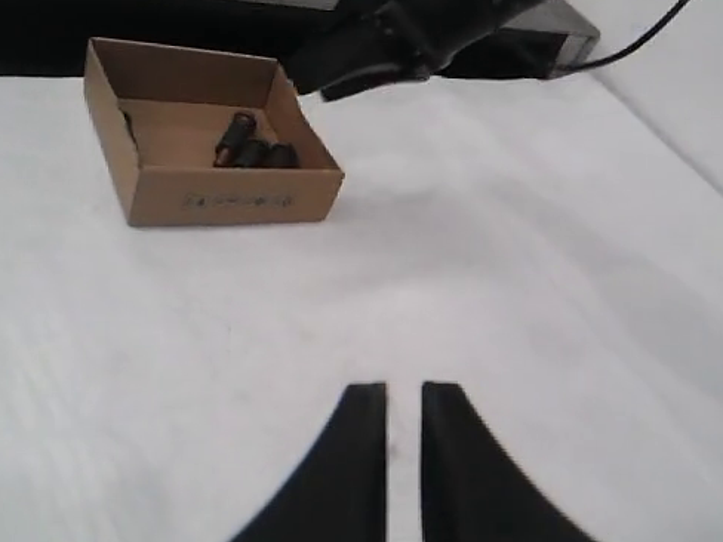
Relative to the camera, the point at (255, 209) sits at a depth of 0.549 m.
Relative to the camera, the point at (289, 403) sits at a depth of 0.465 m.
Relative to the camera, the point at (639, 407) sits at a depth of 0.574 m.
